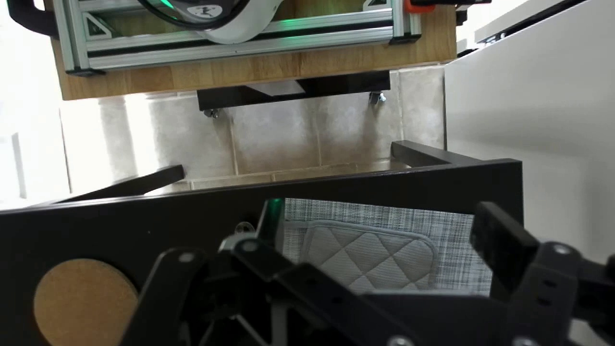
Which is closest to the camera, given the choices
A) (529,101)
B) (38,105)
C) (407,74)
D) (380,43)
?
(380,43)

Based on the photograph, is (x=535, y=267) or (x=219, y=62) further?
(x=219, y=62)

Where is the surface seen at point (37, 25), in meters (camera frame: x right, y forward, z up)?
(-0.387, 0.502, 0.212)

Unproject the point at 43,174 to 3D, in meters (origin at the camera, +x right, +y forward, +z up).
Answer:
(-1.044, 1.388, 0.000)

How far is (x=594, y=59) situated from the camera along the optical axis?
0.54 m

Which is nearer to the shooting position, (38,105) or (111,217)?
(111,217)

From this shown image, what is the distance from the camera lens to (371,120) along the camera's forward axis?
125.0 cm

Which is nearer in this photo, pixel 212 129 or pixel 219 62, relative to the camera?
pixel 219 62

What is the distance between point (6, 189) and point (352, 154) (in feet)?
4.46

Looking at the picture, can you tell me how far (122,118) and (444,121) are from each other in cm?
117.7

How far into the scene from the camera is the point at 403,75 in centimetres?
122.3

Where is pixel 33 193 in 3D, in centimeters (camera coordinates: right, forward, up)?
(-109.5, 140.0, -7.7)

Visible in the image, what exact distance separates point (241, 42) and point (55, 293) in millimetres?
509

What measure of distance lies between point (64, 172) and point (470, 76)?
1.49 meters

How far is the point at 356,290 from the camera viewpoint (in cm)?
54.9

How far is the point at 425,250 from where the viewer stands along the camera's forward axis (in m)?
0.53

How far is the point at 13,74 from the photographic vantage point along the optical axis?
4.381ft

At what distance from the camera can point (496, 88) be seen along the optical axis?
2.806 ft

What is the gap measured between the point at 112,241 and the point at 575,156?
0.78 metres

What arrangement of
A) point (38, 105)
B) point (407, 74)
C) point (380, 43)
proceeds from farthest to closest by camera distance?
point (38, 105) → point (407, 74) → point (380, 43)

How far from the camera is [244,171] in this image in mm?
1305

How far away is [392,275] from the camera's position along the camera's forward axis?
0.54 metres

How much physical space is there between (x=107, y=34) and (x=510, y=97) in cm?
79.8
